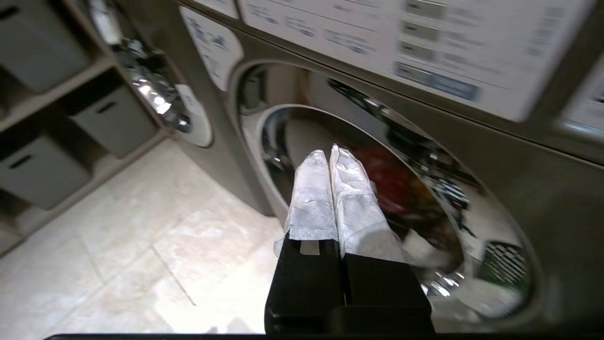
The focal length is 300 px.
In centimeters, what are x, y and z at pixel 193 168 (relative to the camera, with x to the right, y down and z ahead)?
(-51.7, -0.1, 144.7)

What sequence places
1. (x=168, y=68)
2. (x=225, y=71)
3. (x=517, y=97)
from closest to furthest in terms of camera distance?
(x=517, y=97)
(x=225, y=71)
(x=168, y=68)

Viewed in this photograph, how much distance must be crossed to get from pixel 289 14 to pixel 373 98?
105 millimetres

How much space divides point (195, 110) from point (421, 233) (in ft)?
2.098

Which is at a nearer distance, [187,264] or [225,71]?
[225,71]

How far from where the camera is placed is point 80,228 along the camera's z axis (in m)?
1.347

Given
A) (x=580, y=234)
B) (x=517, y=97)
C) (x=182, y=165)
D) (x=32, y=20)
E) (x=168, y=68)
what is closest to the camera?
(x=517, y=97)

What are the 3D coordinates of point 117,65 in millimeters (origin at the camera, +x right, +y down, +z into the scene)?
(-765, -426, 1249)

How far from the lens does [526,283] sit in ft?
1.043

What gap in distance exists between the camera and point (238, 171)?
97.8 cm

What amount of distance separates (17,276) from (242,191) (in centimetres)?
103.4

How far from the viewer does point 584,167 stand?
18.6 cm

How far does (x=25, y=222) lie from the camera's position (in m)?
1.355

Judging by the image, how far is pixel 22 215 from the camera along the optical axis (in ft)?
4.530

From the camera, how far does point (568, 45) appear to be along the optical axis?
0.148 m

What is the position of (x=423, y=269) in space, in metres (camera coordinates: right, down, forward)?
(0.196, 0.162, 0.485)

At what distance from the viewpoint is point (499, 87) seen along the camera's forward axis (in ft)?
0.605

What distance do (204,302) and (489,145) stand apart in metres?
1.071

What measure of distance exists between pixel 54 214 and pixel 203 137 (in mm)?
1004

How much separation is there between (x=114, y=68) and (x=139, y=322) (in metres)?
1.065

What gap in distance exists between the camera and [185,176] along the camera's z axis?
142.6 centimetres

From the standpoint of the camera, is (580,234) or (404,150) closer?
(580,234)

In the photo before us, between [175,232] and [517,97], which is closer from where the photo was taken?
[517,97]
